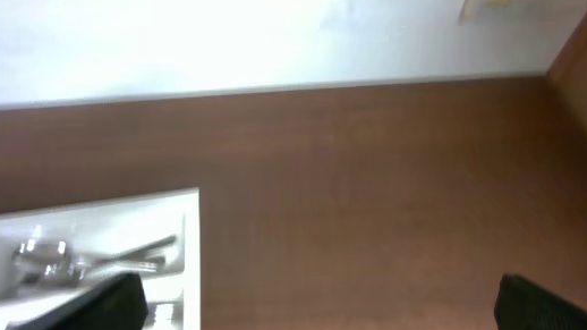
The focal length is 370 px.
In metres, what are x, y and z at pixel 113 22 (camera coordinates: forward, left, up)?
(0.569, 0.272, 0.218)

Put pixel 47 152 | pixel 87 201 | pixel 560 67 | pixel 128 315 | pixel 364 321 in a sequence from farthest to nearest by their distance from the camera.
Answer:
1. pixel 560 67
2. pixel 47 152
3. pixel 87 201
4. pixel 364 321
5. pixel 128 315

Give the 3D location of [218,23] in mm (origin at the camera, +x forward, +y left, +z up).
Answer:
(582, 118, 224)

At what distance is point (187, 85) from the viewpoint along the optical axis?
2.245 feet

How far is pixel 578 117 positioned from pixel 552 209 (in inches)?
8.96

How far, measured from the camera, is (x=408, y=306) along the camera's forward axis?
470mm

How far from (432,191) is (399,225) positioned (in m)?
0.084

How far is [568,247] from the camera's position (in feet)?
1.657

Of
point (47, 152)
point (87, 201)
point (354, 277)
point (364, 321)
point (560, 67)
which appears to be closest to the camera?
point (364, 321)

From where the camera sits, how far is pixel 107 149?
0.627m

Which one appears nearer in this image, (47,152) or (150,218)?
(150,218)

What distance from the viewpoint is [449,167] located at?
1.931 ft

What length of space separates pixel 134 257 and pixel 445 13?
61.1 centimetres

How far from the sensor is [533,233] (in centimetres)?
52.0

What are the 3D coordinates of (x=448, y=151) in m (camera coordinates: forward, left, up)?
(0.607, -0.262, 0.023)

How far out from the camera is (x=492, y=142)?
61.5 cm

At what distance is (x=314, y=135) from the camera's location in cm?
63.3

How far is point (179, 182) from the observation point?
58.7cm

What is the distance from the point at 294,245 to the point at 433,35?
43.5 cm

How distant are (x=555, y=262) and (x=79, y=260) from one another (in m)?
0.657

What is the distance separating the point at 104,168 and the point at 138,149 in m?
0.059

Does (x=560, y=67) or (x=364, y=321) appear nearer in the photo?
(x=364, y=321)

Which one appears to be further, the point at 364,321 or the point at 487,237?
the point at 487,237
